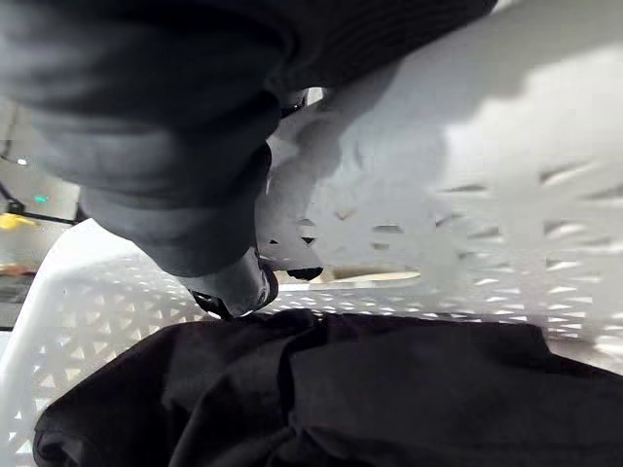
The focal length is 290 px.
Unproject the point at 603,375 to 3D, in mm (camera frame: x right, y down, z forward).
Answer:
(107, 47, 102)

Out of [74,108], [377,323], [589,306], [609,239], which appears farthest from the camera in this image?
[377,323]

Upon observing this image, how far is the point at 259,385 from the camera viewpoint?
0.131 meters

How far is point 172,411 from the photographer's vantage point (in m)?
0.151

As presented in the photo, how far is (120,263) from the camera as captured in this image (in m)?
0.157

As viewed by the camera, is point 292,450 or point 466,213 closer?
point 466,213

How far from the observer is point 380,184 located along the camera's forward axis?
7.0 cm

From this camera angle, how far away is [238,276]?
75 millimetres

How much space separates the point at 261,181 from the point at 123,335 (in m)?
0.193

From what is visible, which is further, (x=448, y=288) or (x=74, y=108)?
(x=448, y=288)

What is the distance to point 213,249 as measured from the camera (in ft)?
0.208

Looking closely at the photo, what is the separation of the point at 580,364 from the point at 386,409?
3.00 inches

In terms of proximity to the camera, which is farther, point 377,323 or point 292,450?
point 377,323

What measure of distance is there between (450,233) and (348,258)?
32 millimetres

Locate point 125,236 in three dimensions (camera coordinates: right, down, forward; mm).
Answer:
(-38, -2, 62)

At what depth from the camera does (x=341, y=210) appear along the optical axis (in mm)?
79

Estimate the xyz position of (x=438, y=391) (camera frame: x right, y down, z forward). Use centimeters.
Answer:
(5.3, 5.8, 11.4)

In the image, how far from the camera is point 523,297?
10.1 centimetres

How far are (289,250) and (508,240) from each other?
0.206 ft

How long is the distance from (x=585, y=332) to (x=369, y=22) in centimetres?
14.3

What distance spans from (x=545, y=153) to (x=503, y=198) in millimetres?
13

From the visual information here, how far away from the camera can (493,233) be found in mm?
77

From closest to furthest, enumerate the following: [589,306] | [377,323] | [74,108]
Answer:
[74,108] < [589,306] < [377,323]
